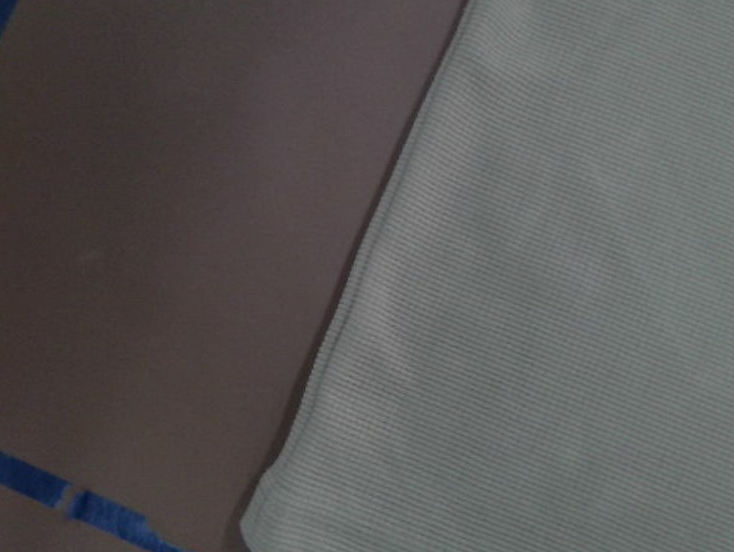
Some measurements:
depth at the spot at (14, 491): 18.4 cm
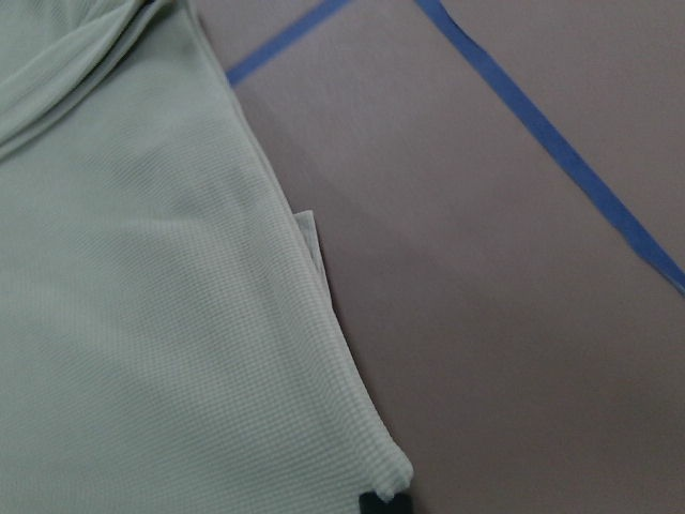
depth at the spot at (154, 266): 24.1 cm
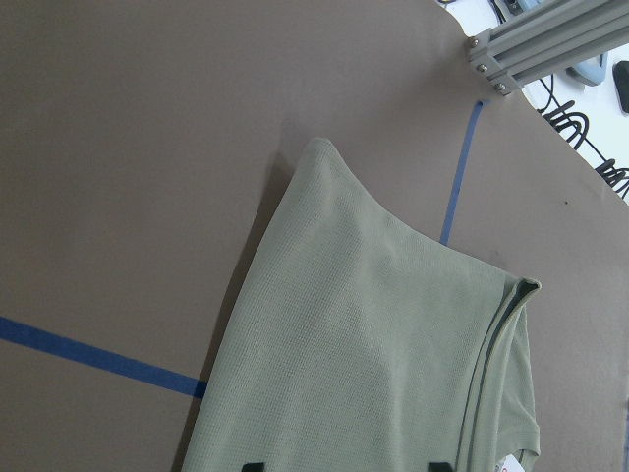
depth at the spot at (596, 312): 56.8 cm
